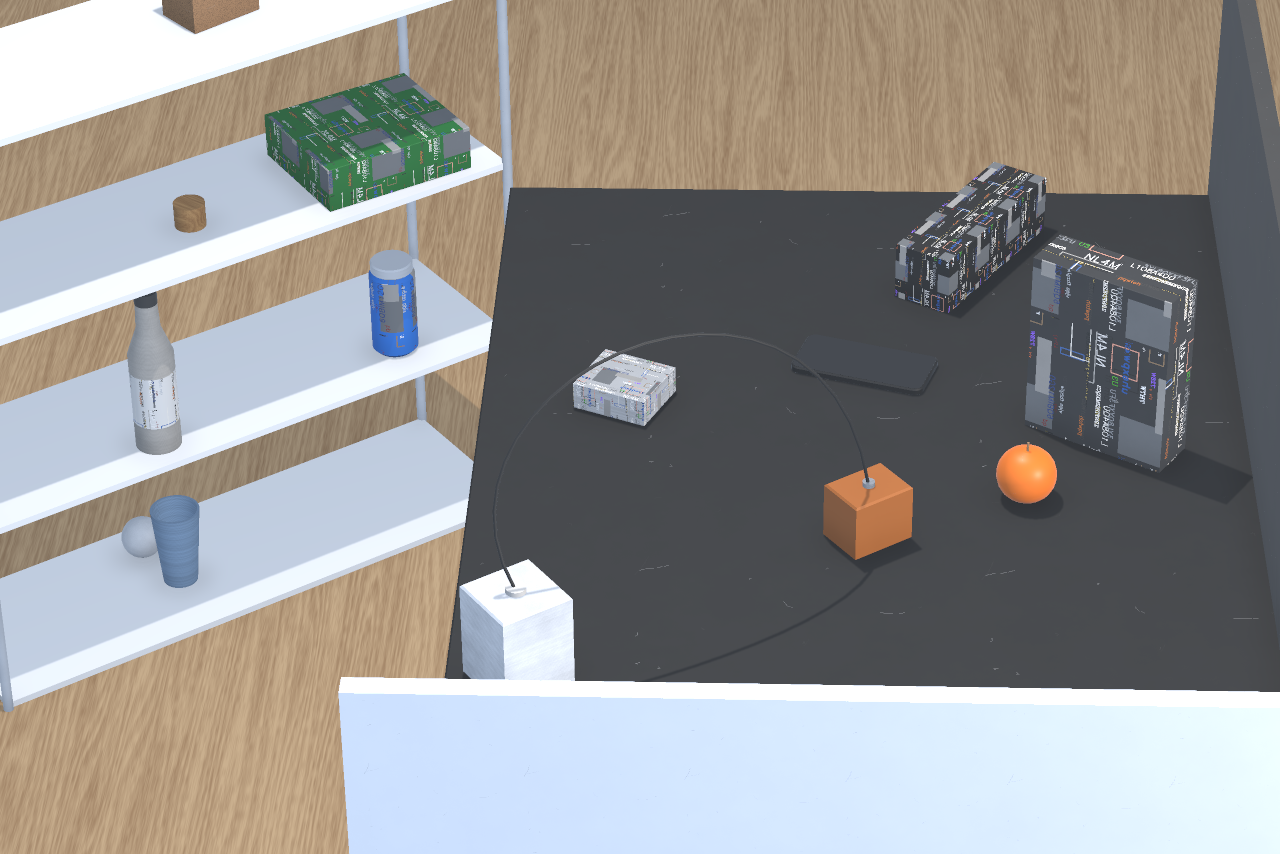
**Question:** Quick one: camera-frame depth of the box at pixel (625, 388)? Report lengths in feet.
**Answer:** It's roughly 13.7 feet from the lens.

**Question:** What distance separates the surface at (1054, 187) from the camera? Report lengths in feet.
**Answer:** That's 20.3 feet.

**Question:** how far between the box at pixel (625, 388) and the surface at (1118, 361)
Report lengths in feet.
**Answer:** My estimate is 1.7 feet.

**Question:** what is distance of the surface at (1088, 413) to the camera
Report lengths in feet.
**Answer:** Close to 13.4 feet.

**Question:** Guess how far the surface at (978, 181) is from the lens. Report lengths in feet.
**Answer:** Around 14.6 feet.

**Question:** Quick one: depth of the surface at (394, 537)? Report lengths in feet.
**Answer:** Depth: 17.7 feet.

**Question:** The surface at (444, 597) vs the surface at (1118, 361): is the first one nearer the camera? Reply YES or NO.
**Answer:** NO.

